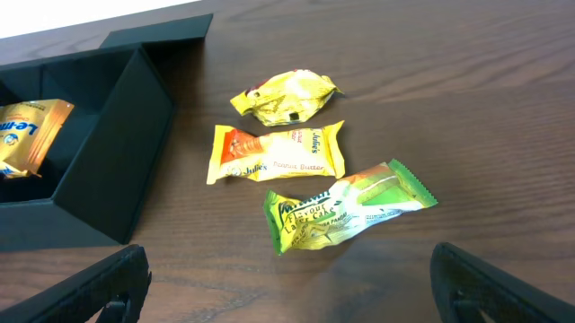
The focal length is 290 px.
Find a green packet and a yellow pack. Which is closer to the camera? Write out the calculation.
Green packet: at (372, 196), depth: about 20.9 cm
Yellow pack: at (288, 98), depth: about 29.4 cm
Comparison: 20.9 < 29.4
Closer to the camera: green packet
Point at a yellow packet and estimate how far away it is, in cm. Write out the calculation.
Location: (294, 152)
Endpoints: (212, 154), (338, 149)
Size in pixels = sqrt((338 - 212)^2 + (154 - 149)^2) = 126 px
True size: about 11.3 cm
Depth = focal length * true size / size in pixels = 290 * 11.3 / 126 = 26.0 cm
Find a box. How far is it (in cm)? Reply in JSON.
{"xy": [68, 209], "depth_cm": 19.5}
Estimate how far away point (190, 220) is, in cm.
24.9
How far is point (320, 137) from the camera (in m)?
0.259
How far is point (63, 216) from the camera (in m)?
0.200
